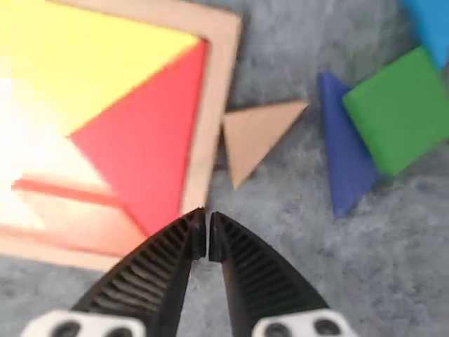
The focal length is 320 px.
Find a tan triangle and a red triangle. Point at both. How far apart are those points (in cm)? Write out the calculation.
Tan triangle: pixel (254, 134), depth: about 13.3 cm
Red triangle: pixel (151, 155), depth: about 13.5 cm
Difference across the image: about 4.4 cm
Depth difference = 13.5 - 13.3 = 0.2 cm
Total distance = sqrt(difference across the image^2 + depth difference^2) = sqrt(4.4^2 + 0.2^2) = 4.4 cm
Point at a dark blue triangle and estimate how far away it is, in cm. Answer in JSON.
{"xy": [344, 165], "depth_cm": 13.5}
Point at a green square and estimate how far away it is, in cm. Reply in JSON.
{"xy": [399, 108], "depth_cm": 11.9}
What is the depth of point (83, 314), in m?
0.074
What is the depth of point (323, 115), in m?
0.134
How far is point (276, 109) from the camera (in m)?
0.129
